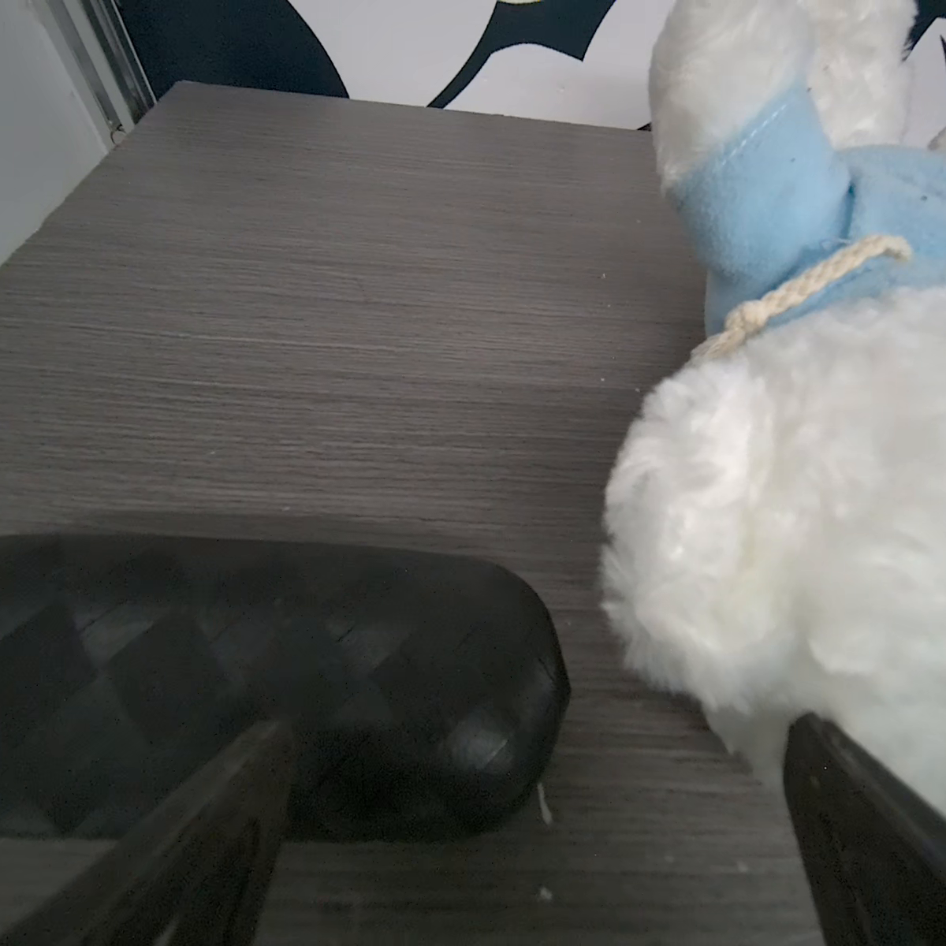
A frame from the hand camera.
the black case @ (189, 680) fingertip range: 0.07 m.
